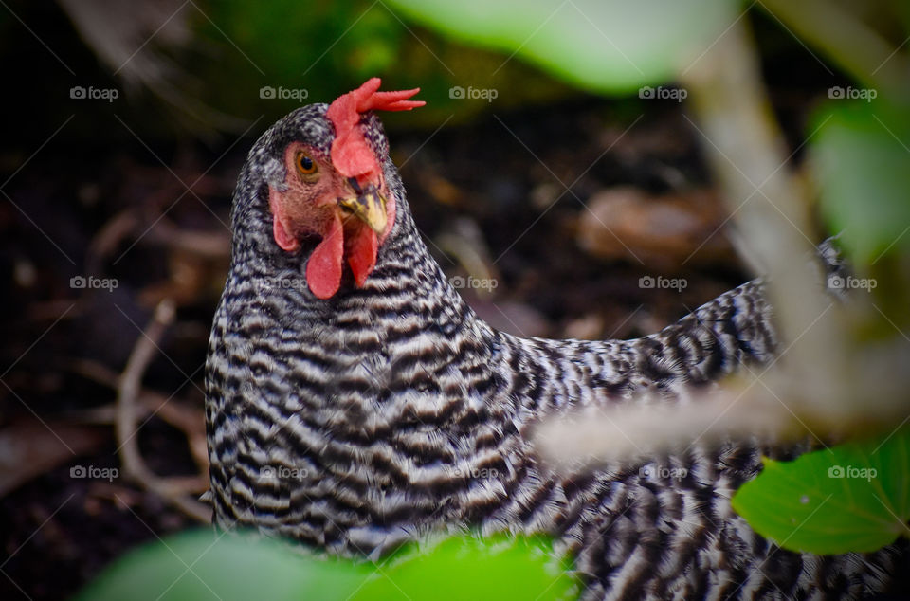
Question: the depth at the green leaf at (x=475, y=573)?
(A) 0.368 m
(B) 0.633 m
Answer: A

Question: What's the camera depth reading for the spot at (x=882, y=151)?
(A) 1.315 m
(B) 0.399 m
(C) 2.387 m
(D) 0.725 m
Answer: B

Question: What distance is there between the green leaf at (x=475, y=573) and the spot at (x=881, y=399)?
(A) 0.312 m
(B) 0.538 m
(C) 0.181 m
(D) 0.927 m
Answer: C

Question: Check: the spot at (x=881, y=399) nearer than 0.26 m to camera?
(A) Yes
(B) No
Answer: B

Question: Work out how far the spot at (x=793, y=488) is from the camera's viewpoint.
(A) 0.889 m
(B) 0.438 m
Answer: B

